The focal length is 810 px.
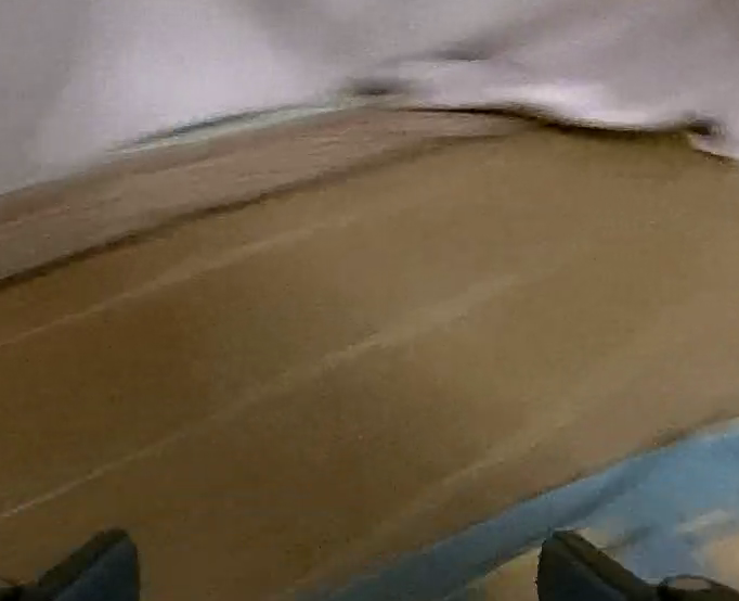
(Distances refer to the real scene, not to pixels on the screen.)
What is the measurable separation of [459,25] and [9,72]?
0.852ft

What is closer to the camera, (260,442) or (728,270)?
(260,442)

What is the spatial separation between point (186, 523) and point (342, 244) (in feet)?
0.54

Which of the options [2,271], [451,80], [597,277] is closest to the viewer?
[2,271]

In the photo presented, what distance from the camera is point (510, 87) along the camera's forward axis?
480 millimetres

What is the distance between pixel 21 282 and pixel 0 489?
3.96 inches

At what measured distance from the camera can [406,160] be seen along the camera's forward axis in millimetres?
424

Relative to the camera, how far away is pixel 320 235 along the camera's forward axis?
356mm

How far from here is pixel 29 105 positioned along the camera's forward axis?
0.34 meters

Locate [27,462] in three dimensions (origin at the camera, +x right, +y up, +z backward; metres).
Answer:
(-0.108, -0.051, -0.230)

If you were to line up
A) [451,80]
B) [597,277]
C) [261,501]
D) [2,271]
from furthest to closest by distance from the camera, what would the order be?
[451,80] → [597,277] → [2,271] → [261,501]

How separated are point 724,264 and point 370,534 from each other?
0.29 m

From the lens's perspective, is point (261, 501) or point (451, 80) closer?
point (261, 501)

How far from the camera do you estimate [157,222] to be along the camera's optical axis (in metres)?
0.34

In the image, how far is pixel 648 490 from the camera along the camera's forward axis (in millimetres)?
277

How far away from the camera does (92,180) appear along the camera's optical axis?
35.7 cm

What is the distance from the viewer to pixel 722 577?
25.1 centimetres

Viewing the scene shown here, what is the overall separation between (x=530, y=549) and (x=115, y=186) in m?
0.24

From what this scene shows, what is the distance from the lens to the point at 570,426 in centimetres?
29.5

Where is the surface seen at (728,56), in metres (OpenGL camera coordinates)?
(0.224, 0.153, -0.442)

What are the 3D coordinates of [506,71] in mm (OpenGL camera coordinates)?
(87, 146, -483)

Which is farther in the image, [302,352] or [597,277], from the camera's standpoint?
[597,277]

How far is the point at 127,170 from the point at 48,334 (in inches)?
4.71
